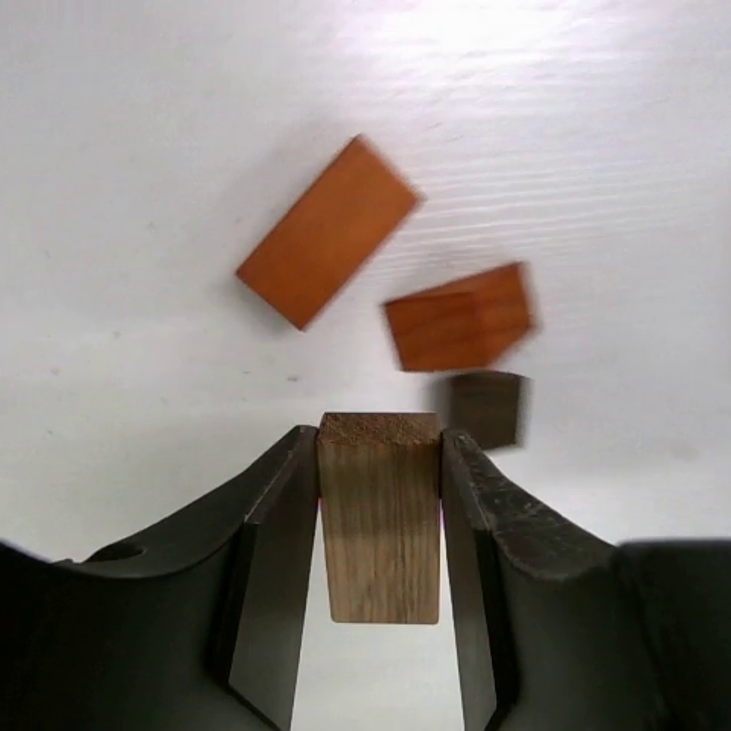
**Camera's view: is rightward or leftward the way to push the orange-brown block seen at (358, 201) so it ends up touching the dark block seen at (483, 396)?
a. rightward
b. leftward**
a

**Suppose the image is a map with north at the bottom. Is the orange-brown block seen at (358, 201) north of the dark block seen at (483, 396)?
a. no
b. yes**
a

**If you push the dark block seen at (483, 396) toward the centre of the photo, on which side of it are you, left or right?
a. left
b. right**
b

